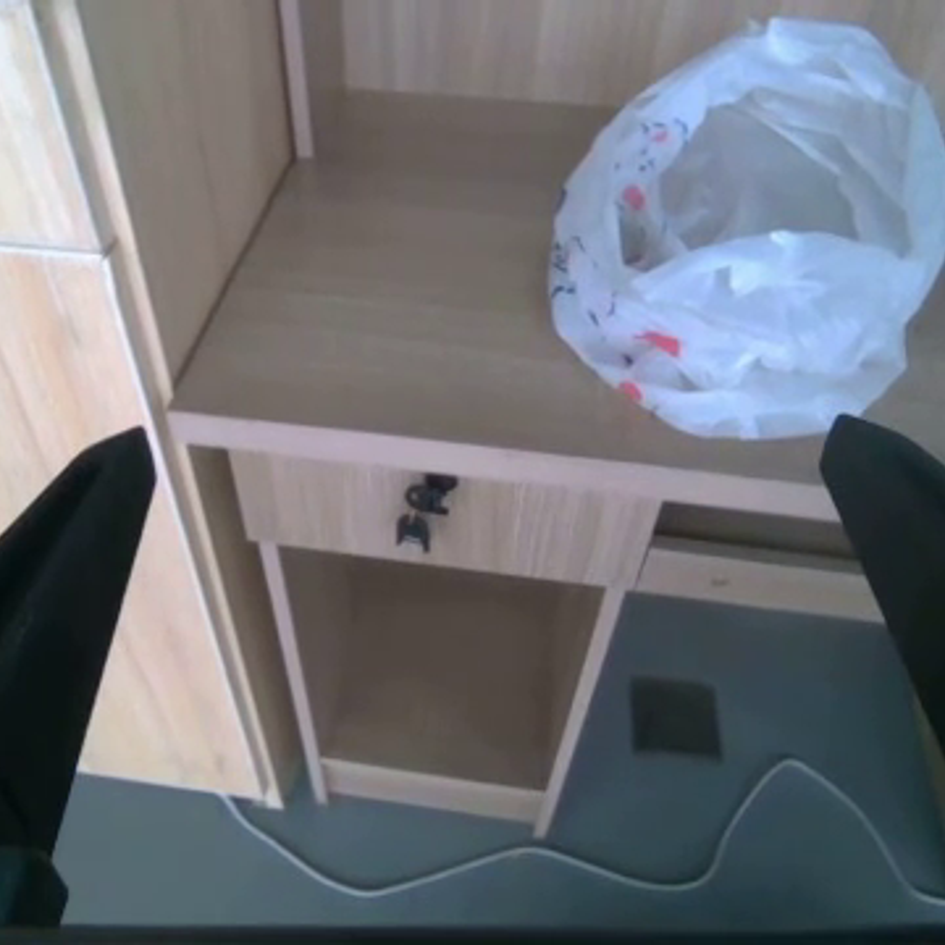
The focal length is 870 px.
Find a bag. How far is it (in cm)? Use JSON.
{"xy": [757, 195], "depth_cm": 65.6}
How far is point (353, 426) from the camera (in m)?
0.534
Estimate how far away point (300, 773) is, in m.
1.077
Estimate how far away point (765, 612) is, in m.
1.220
